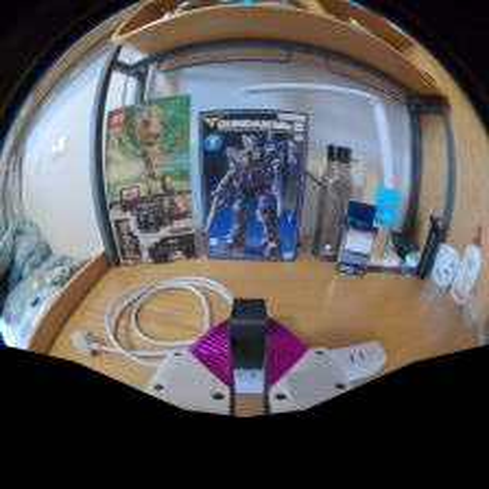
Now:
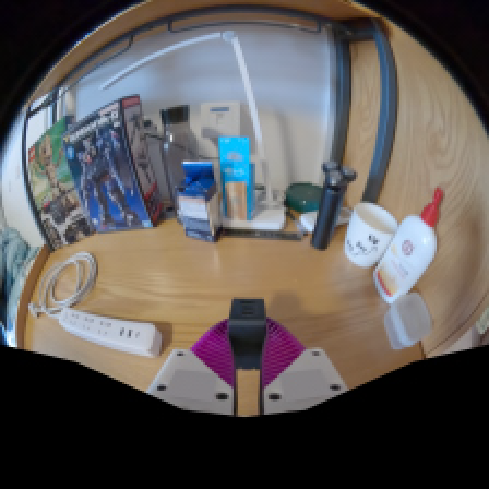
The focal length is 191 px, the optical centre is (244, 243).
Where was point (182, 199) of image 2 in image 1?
[352, 234]
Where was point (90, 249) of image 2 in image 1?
[209, 275]
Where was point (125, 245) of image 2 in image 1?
[267, 275]
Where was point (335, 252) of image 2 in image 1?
[428, 279]
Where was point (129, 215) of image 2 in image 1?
[273, 242]
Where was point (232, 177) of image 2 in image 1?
[380, 221]
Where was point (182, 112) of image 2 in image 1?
[347, 154]
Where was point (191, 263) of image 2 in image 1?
[355, 292]
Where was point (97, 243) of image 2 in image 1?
[214, 269]
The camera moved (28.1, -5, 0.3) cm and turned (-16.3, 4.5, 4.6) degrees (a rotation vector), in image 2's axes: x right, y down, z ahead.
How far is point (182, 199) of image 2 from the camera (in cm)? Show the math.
Same point in image 1: (352, 234)
Lens distortion: too large to triangulate
Depth ≈ 31.2 cm
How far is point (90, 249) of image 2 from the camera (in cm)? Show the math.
Same point in image 1: (209, 275)
Lens distortion: too large to triangulate
Depth ≈ 35.8 cm
